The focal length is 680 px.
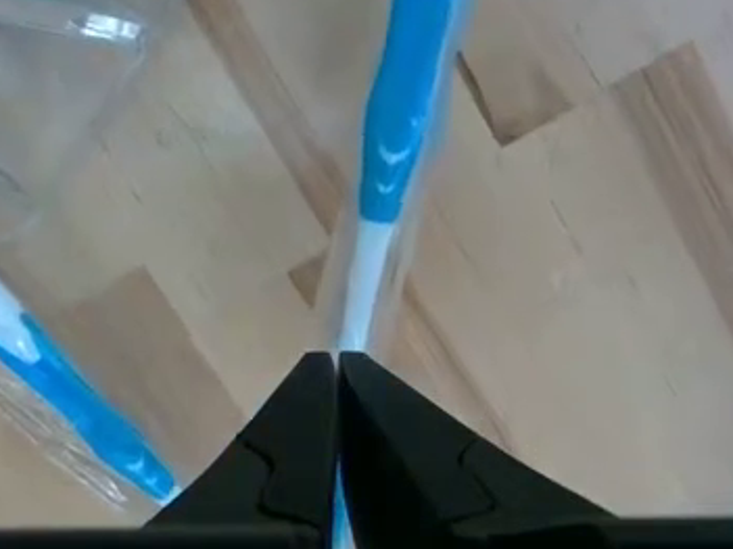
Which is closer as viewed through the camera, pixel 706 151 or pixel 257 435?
pixel 257 435

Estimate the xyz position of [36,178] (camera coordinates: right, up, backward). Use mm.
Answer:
(-82, 24, -161)

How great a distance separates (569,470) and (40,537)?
16.4 centimetres

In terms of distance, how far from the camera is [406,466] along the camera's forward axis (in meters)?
0.071

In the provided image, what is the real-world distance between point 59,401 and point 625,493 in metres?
0.148

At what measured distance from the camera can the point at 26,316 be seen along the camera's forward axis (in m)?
0.168

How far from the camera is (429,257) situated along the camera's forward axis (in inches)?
6.48

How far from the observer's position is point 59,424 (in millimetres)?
178

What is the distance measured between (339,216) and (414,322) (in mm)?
32

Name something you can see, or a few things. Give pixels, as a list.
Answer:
- clear pouch [402, 134]

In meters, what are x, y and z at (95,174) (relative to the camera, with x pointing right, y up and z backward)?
(-0.067, 0.025, -0.161)

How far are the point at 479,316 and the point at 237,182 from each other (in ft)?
0.218

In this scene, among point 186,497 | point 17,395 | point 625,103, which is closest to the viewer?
point 186,497

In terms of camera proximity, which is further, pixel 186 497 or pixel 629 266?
pixel 629 266

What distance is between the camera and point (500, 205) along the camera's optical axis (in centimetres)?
16.1

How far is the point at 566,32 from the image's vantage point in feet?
0.497

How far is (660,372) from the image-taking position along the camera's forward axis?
171 millimetres

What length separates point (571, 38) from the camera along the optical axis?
15.2cm
